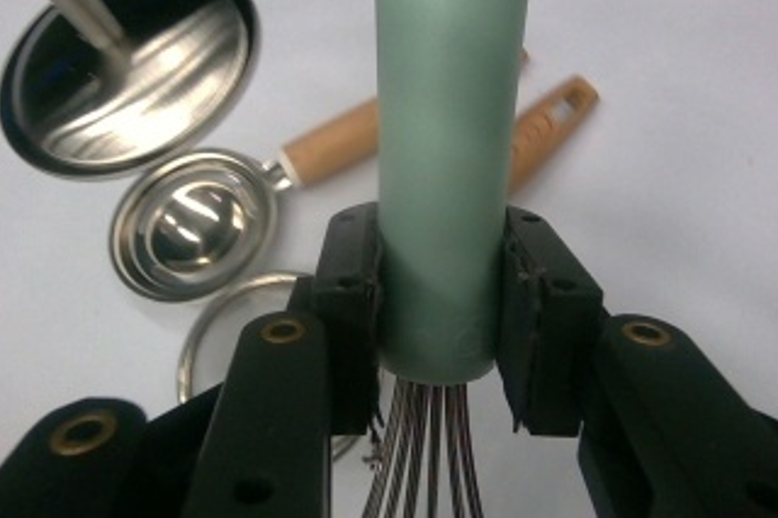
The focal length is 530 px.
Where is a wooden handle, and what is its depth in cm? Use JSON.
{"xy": [548, 122], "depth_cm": 22.2}
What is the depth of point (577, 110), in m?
0.229
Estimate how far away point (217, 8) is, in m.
0.288
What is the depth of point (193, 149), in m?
0.246
